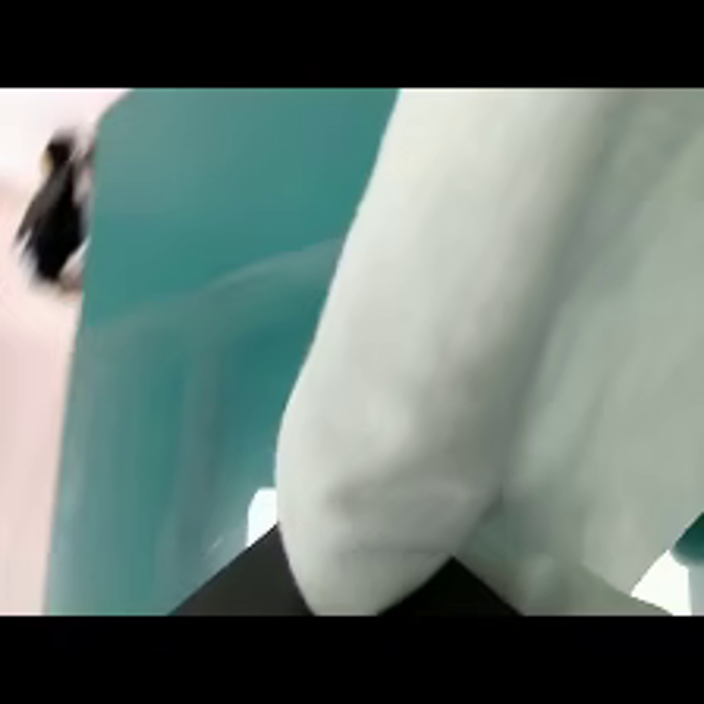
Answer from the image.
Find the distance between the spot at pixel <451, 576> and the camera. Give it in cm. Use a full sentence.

The spot at pixel <451, 576> has a depth from the camera of 12.2 centimetres.

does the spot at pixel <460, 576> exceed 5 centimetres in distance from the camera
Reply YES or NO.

YES

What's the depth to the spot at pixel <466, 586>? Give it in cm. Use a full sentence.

Along the camera's viewing axis, the spot at pixel <466, 586> is 11.7 centimetres out.

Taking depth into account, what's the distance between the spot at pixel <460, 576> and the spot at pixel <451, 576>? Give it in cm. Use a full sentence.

In the real scene, the spot at pixel <460, 576> and the spot at pixel <451, 576> are separated by 0.6 centimetres, point to point.

